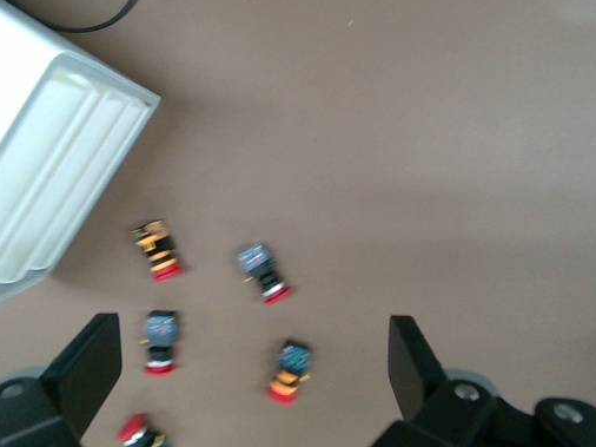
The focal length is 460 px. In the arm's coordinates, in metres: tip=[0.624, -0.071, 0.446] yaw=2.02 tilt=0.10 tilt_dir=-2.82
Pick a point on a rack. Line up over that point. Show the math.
Rack: pixel (8, 188)
Spot straight below the gripper: (272, 218)
Error right in the picture ≈ -0.217 m
Error up in the picture ≈ 0.051 m
Picture right, in the arm's axes = (cos(yaw), sin(yaw)) = (cos(2.02), sin(2.02)) = (-0.434, 0.901)
Picture up, in the arm's axes = (-sin(yaw), cos(yaw)) = (-0.901, -0.434)
Move = error right * picture right + error up * picture up = -0.217 * (-0.434, 0.901) + 0.051 * (-0.901, -0.434) = (0.048, -0.218) m
Goal = tip + move = (0.624, -0.071) + (0.048, -0.218) = (0.672, -0.289) m
Distance to move = sqrt(0.048^2 + (-0.218)^2) = 0.223 m
Lined up already (within 0.02 m)? 0.223 >= 0.02, so no
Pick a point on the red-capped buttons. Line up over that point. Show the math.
Red-capped buttons: pixel (262, 273)
Spot straight below the gripper: (272, 218)
Error right in the picture ≈ -0.013 m
Error up in the picture ≈ -0.068 m
Picture right, in the arm's axes = (cos(yaw), sin(yaw)) = (cos(2.02), sin(2.02)) = (-0.434, 0.901)
Picture up, in the arm's axes = (-sin(yaw), cos(yaw)) = (-0.901, -0.434)
Move = error right * picture right + error up * picture up = -0.013 * (-0.434, 0.901) + (-0.068) * (-0.901, -0.434) = (0.067, 0.018) m
Goal = tip + move = (0.624, -0.071) + (0.067, 0.018) = (0.691, -0.053) m
Distance to move = sqrt(0.067^2 + 0.018^2) = 0.069 m
Lined up already (within 0.02 m)? 0.069 >= 0.02, so no
